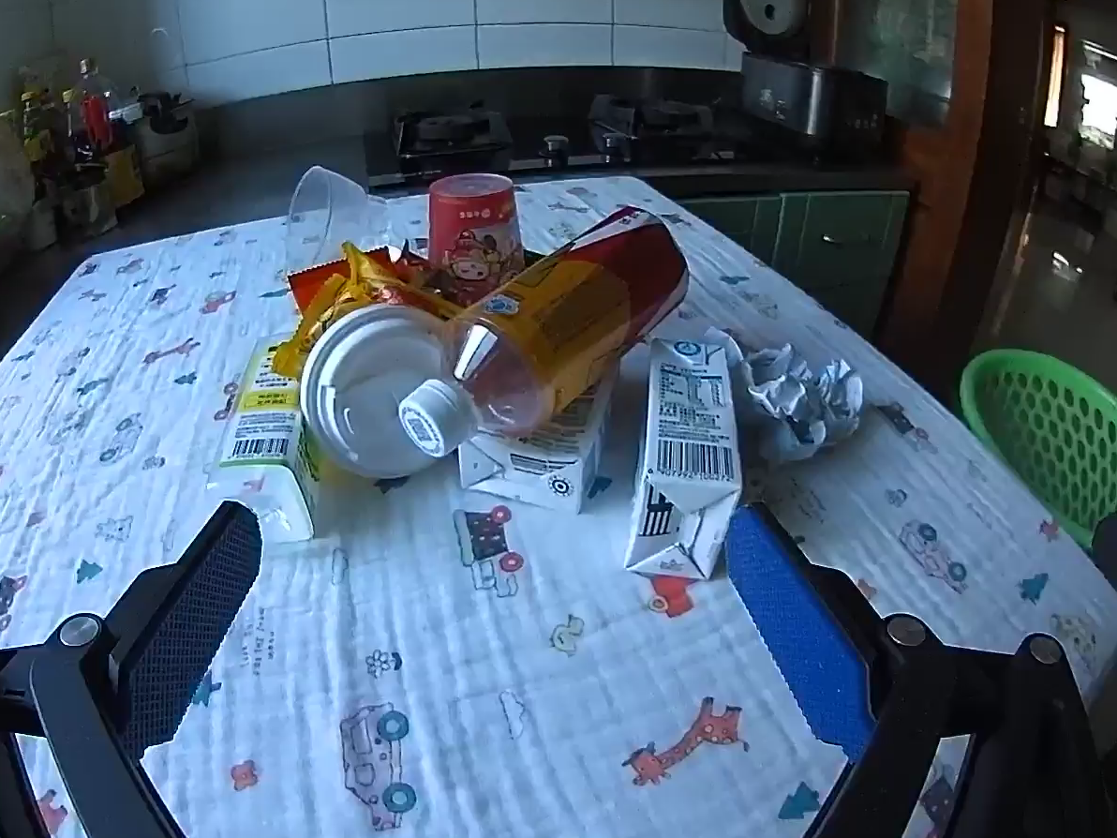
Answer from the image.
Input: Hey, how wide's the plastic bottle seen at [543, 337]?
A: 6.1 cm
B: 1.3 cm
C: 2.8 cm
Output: A
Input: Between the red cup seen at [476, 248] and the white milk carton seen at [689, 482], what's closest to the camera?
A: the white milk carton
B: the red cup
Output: A
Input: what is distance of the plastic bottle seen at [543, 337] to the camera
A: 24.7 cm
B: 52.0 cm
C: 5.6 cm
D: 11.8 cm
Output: A
